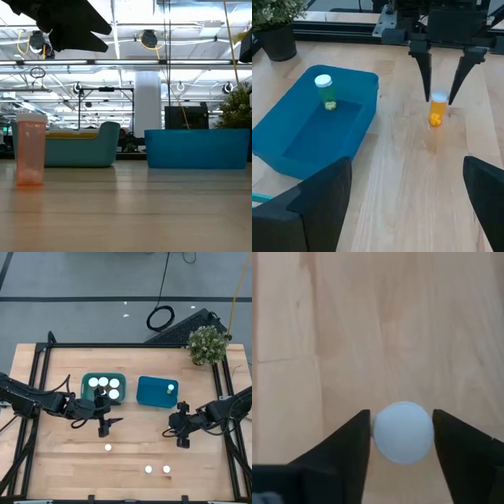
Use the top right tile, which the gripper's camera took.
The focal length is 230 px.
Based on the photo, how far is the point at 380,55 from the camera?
52.6cm

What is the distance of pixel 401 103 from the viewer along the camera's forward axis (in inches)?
16.22

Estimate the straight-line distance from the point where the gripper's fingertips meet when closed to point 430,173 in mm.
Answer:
218

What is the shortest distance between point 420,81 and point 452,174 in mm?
212

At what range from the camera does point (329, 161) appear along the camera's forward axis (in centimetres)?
33.5

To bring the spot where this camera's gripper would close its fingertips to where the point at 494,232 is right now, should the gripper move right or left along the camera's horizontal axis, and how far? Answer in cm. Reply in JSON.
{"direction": "right", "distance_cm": 2.7}

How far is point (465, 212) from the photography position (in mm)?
273

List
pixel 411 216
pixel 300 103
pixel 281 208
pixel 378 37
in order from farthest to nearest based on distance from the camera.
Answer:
1. pixel 378 37
2. pixel 300 103
3. pixel 411 216
4. pixel 281 208

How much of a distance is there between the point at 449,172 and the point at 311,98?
0.258 metres

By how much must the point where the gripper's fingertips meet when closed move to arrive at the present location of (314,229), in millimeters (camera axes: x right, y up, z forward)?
(-34, -11, -42)

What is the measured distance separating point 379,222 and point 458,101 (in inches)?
9.98

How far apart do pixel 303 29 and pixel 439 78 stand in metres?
0.388

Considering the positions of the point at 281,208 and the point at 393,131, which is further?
the point at 393,131

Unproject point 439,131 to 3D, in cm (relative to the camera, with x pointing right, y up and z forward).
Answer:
(10.0, -1.0, 36.2)

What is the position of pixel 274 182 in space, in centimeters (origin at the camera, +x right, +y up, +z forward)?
(-14.5, -8.0, 32.0)

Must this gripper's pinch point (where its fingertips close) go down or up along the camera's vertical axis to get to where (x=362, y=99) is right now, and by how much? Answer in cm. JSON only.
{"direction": "up", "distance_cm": 6.7}

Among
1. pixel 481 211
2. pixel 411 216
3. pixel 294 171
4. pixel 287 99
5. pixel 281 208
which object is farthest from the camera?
pixel 287 99

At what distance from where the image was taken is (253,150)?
0.280 m

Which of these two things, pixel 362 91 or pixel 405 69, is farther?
pixel 405 69

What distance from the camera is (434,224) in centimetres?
26.7

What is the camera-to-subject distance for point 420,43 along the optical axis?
300 millimetres

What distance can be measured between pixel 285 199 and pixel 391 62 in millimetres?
469

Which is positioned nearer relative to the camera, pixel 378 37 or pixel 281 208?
pixel 281 208

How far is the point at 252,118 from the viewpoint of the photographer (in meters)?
0.410

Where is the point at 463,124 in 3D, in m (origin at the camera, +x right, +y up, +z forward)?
(0.142, 0.003, 0.369)

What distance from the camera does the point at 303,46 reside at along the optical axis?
0.571m

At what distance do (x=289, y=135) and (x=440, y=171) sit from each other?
237mm
